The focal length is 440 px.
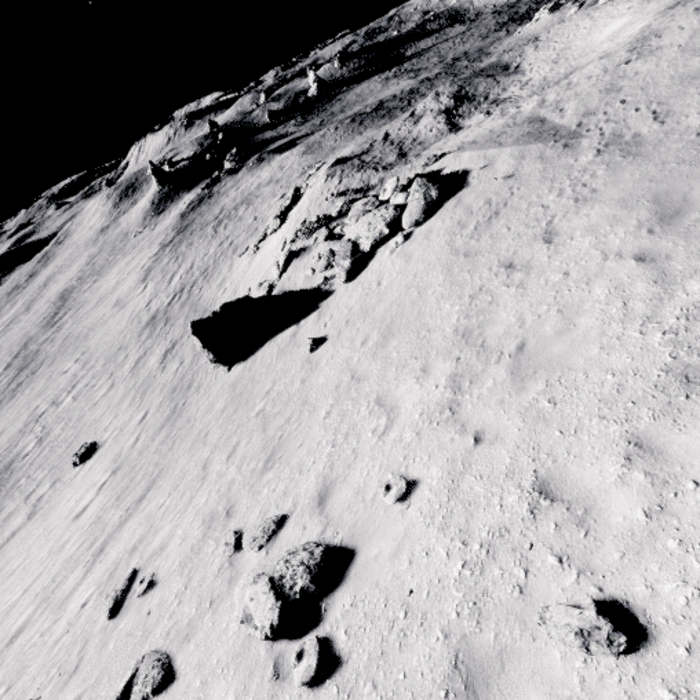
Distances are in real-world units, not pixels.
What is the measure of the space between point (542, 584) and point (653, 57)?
13.6 metres

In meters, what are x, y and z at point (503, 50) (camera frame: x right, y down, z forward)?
(15.45, -30.48, 43.76)

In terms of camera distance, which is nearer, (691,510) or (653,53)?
(691,510)

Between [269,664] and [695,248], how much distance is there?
8.85 meters

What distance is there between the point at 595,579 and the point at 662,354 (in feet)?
10.4

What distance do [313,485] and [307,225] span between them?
571 inches

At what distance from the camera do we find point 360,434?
9005 mm

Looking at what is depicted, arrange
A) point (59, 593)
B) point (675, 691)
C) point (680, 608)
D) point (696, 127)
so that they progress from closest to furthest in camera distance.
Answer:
point (675, 691) < point (680, 608) < point (696, 127) < point (59, 593)

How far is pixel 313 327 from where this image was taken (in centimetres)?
1449

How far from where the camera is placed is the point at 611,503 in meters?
5.03

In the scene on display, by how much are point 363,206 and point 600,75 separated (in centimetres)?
834

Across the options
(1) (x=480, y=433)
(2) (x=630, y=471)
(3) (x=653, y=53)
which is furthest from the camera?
(3) (x=653, y=53)

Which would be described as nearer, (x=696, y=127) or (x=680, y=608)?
(x=680, y=608)

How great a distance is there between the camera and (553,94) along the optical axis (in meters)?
15.7

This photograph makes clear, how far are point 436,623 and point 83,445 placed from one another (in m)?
21.6

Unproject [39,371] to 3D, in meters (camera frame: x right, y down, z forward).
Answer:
(-28.02, 1.86, 37.99)

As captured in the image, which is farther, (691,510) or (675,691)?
(691,510)

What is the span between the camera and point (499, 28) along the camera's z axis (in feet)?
224

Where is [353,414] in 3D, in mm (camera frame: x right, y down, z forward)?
(37, 1360, 9759)

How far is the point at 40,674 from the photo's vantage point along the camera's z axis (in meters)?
9.95

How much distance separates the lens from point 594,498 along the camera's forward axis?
5191mm

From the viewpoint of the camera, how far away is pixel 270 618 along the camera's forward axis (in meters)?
6.45

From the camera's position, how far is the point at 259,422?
40.5ft
